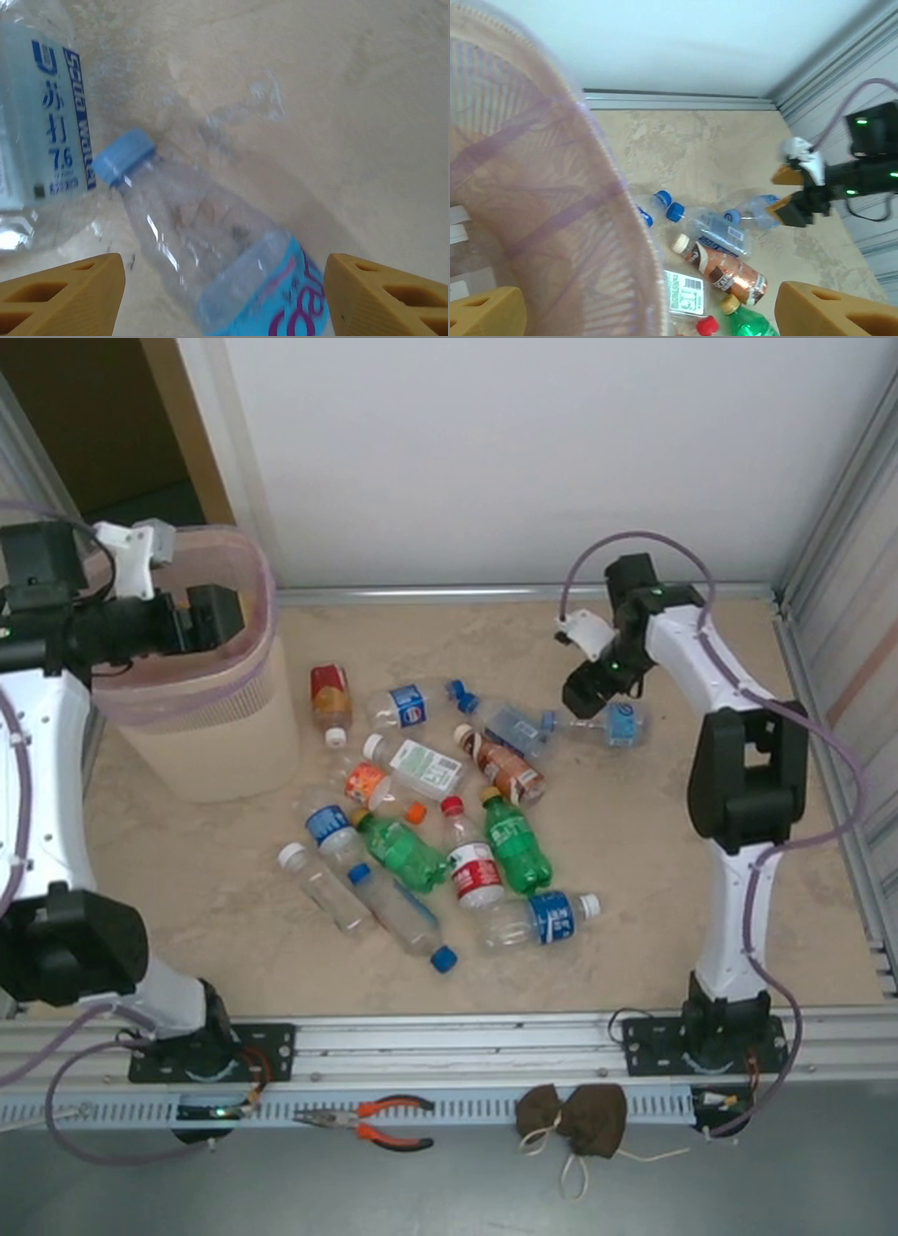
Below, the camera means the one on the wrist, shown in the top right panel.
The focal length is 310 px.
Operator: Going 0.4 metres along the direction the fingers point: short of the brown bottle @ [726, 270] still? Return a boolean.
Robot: false
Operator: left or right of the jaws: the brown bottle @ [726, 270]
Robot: right
